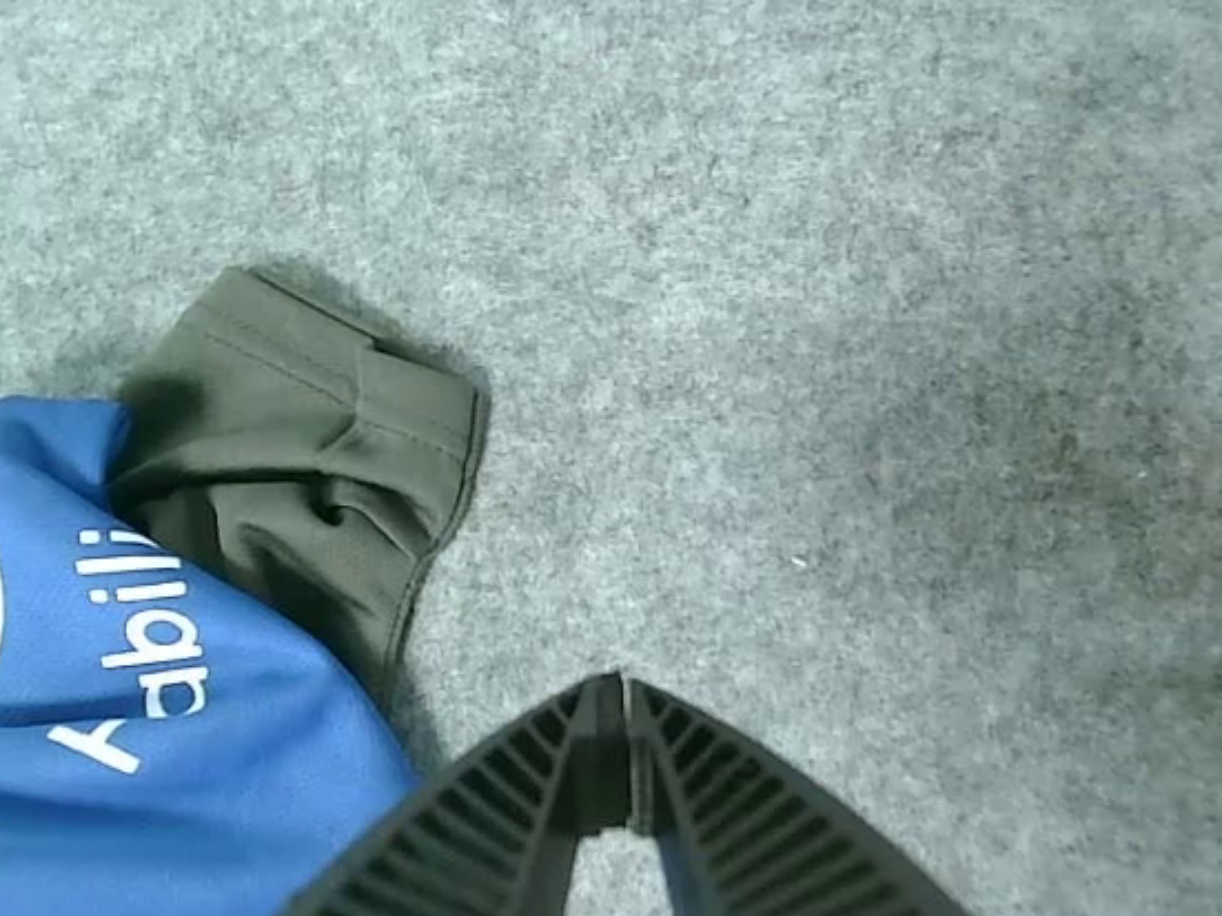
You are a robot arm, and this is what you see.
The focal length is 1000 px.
What is the distance between the crumpled blue shirt at <156, 757> and the dark olive shirt at <311, 475>, measured point to point? Give it in millimeters. Use a full sentence.

The real-world distance between the crumpled blue shirt at <156, 757> and the dark olive shirt at <311, 475> is approximately 65 millimetres.

How far should the jaws open to grab the dark olive shirt at <311, 475>? Give it in millimeters. Use a full sentence.

The width across the dark olive shirt at <311, 475> works out to 85 millimetres.

